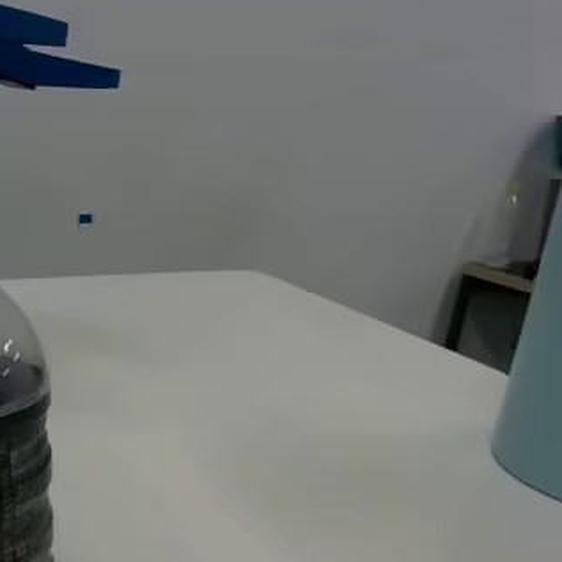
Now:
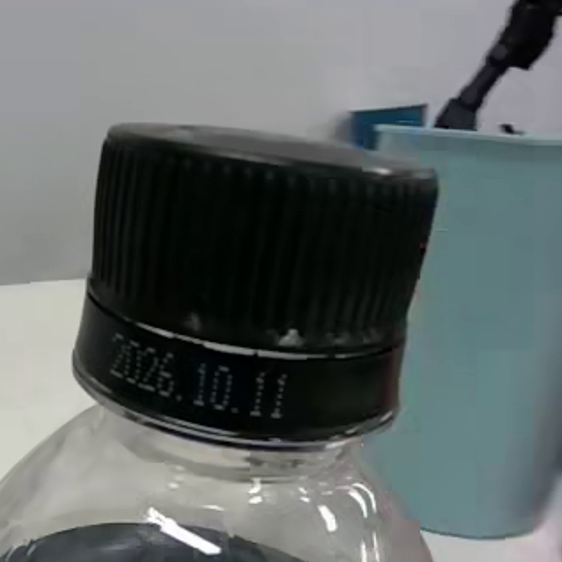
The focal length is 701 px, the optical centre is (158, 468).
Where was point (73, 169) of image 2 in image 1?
[258, 170]
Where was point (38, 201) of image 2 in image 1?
[221, 200]
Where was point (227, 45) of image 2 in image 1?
[426, 48]
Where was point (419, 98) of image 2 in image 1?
out of view
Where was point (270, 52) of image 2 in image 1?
[471, 54]
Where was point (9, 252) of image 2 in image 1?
[189, 248]
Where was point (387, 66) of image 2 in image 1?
out of view
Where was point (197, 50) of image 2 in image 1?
[394, 54]
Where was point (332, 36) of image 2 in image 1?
[543, 35]
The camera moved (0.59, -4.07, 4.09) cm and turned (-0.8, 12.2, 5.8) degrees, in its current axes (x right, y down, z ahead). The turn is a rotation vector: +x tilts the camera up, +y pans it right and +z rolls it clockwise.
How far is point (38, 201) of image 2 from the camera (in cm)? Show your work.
In image 1: (221, 200)
Lens distortion: small
Corrected for the turn = (221, 200) rotated by (0.8, -12.2, -5.8) degrees = (43, 189)
Disparity in y = 189 - 201 = -12 px
Pixels from centre = 189 - 468 = -279 px
Depth = (focal length * move down - pixels from centre * move ahead) / disparity = (701 * (-4.07) - (-279) * 4.09) / (-12) = (-2853.07 - (-1141.11)) / (-12) = -1711.96 / (-12) = 142.7 cm
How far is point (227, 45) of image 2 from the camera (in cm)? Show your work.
In image 1: (426, 48)
Lens distortion: too large to triangulate
Depth: about 157.0 cm
